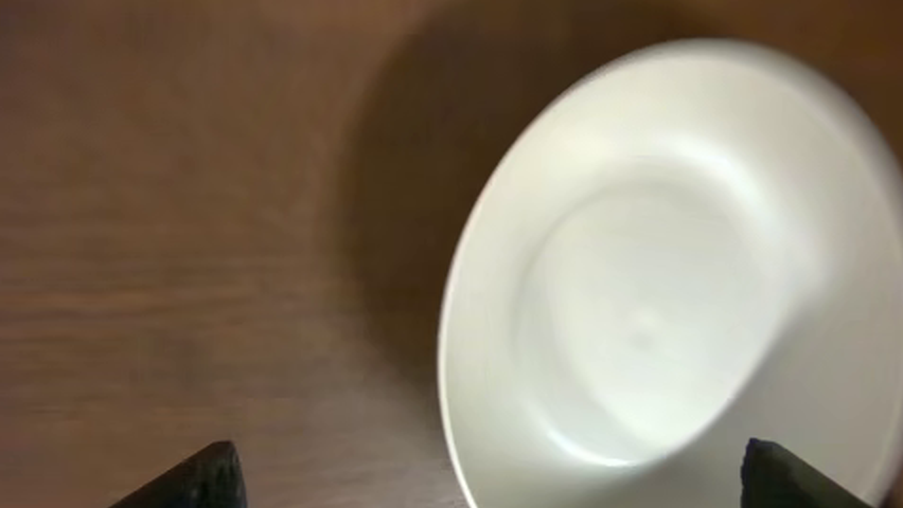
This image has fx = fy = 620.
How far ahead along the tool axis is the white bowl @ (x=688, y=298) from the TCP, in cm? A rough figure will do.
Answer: 17 cm along the approach axis.
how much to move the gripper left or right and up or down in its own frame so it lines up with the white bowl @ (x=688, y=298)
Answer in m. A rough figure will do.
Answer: The gripper should go 0.09 m to the right and 0.06 m down.
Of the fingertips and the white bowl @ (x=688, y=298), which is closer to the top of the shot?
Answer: The white bowl @ (x=688, y=298) is nearer the top of the shot than the fingertips.
